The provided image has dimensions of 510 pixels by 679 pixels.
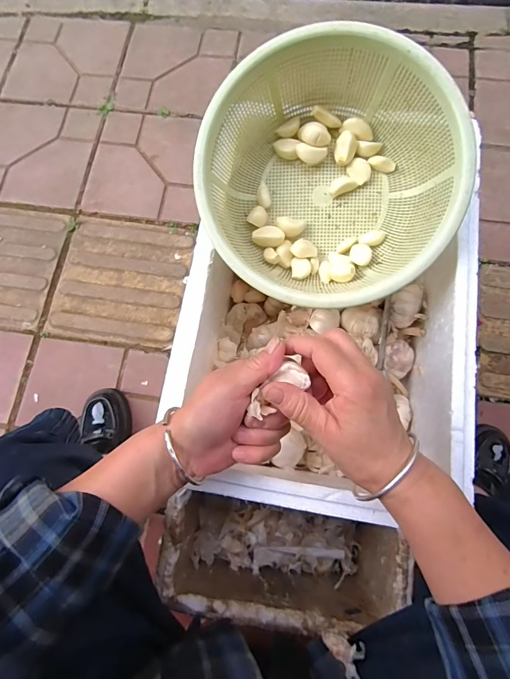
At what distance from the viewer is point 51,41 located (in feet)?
3.289

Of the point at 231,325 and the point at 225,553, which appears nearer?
the point at 231,325

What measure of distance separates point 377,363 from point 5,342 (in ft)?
2.556

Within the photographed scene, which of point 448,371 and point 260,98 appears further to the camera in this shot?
point 260,98

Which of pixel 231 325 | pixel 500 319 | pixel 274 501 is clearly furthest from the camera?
pixel 500 319

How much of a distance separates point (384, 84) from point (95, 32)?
1.016m

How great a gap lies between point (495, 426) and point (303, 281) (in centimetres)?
56.4

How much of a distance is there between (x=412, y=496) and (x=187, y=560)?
0.431 m

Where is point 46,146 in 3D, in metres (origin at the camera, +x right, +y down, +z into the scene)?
(-0.511, -0.474, 0.921)

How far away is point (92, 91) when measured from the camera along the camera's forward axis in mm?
957

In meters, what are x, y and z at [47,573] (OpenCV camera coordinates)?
(-0.134, 0.150, 0.241)

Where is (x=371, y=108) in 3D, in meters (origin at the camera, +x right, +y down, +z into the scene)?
(0.128, -0.254, 0.411)

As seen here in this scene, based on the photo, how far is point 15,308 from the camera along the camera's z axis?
33.01 inches

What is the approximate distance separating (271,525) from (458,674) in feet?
1.120

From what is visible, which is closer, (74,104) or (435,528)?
(435,528)

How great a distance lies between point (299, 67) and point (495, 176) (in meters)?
0.714

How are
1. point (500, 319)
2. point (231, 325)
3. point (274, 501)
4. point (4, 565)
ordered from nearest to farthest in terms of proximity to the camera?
point (4, 565) < point (274, 501) < point (231, 325) < point (500, 319)

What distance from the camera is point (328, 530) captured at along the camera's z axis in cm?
58.4

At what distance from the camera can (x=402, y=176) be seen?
16.65 inches

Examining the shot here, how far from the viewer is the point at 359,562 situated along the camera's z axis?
60.1cm

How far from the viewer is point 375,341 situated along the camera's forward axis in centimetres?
43.0

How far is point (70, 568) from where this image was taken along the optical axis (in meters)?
0.245

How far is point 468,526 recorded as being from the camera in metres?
0.246
